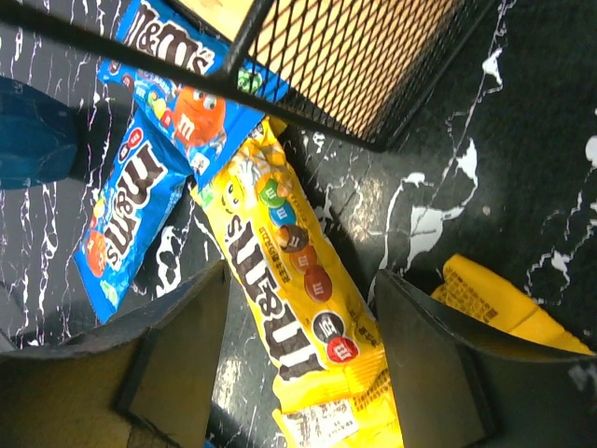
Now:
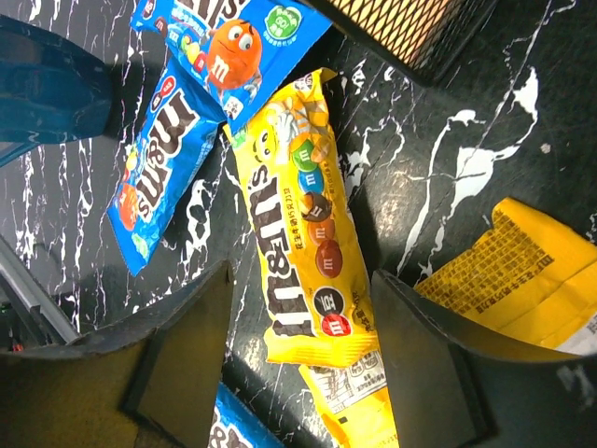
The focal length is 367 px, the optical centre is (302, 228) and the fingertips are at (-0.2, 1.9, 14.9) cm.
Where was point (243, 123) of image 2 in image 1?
[209, 180]
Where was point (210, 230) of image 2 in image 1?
[180, 275]
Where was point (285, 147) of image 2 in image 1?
[252, 190]
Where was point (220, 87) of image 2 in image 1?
[186, 144]
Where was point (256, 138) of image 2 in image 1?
[223, 192]
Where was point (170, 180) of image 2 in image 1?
[139, 229]
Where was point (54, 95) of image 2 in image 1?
[17, 144]
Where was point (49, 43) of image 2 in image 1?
[11, 91]
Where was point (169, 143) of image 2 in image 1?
[137, 194]
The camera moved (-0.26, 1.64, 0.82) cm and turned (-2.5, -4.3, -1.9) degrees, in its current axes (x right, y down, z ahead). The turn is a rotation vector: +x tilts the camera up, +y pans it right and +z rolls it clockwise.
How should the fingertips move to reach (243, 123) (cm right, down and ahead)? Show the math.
In image 1: (209, 180)
Lens distortion: small
With the camera's turn undone = (209, 180) rotated by (2.5, 4.3, 1.9) degrees = (239, 162)
Shift in y = 162 − 123 = 39 px
Pixels from centre = 162 − 228 = -66 px
Depth = (focal length × move down − pixels from centre × move ahead) / shift = (367 × 1.64 − (-66) × 0.82) / 39 = (601.88 − (-54.12)) / 39 = 656 / 39 = 16.8 cm
Right of the camera = (x − centre x) × depth / focal length = (243 − 302) × 16.8 / 367 = -2.7 cm
Down from the camera = (y − centre y) × depth / focal length = (123 − 228) × 16.8 / 367 = -4.8 cm
Offset = (right, down, depth) − fingertips = (-2.7, -4.8, 16.8) − (-0.2, 1.9, 14.9) = (-2.5, -6.7, 1.9) cm
Would closing now pinch that exact spot? no
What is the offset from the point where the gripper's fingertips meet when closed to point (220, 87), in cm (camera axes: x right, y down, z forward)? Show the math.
In image 1: (186, 144)
Lens distortion: small
With the camera's turn undone = (186, 144) rotated by (2.5, 4.3, 1.9) degrees = (218, 126)
Shift in y = 126 − 87 = 39 px
Pixels from centre = 126 − 228 = -102 px
Depth = (focal length × move down − pixels from centre × move ahead) / shift = (367 × 1.64 − (-102) × 0.82) / 39 = (601.88 − (-83.64)) / 39 = 685.52 / 39 = 17.6 cm
Right of the camera = (x − centre x) × depth / focal length = (220 − 302) × 17.6 / 367 = -3.9 cm
Down from the camera = (y − centre y) × depth / focal length = (87 − 228) × 17.6 / 367 = -6.8 cm
Offset = (right, down, depth) − fingertips = (-3.9, -6.8, 17.6) − (-0.2, 1.9, 14.9) = (-3.7, -8.7, 2.7) cm
Would closing now pinch that exact spot? no
